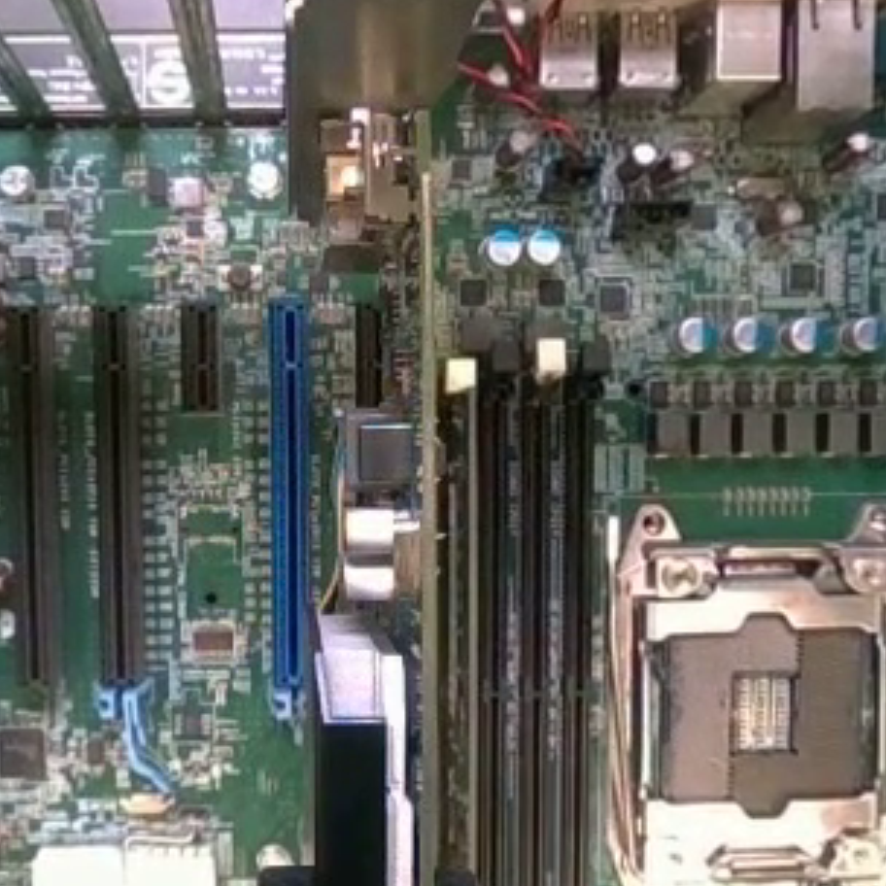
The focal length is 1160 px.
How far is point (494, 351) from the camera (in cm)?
26.5
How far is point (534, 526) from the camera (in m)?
0.28
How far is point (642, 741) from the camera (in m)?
0.28
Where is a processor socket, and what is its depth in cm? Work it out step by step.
Pixel: (762, 657)
Edge pixels: (765, 546), (765, 878)
Size in pixels = 878 - 546 = 332 px
Real size ~ 8.2 cm
Distance = focal length * real size / size in pixels = 1160 * 8.2 / 332 = 28.7 cm
